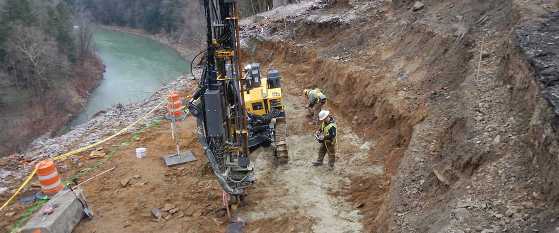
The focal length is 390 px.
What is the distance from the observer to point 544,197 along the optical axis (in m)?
4.42

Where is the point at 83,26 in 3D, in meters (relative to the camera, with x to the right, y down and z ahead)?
(-23.08, -10.60, 47.40)

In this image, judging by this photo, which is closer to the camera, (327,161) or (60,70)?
(327,161)

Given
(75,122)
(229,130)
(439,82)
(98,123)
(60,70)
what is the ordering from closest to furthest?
(229,130) → (439,82) → (98,123) → (75,122) → (60,70)

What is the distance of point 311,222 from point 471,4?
27.6ft

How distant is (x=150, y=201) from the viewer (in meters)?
8.67

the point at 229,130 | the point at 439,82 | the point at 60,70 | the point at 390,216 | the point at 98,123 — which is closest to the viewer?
the point at 390,216

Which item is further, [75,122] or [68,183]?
[75,122]

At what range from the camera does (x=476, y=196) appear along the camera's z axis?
5.03 meters

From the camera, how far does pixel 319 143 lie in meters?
10.7

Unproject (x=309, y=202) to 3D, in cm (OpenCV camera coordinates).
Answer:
(62, 176, 806)

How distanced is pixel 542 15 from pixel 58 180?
1042 centimetres

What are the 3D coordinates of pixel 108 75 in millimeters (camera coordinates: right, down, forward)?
(-17866, -4305, 41990)

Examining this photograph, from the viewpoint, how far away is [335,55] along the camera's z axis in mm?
15988

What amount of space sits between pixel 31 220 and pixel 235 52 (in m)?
4.72

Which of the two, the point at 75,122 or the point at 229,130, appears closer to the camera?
the point at 229,130

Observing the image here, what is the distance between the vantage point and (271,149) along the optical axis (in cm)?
1056

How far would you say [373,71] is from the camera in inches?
507

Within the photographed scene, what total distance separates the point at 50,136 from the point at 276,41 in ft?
59.9

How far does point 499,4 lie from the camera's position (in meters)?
10.0

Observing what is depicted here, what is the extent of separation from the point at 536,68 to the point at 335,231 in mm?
4296

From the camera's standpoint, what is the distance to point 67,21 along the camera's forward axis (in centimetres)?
4480

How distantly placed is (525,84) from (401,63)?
5.93m
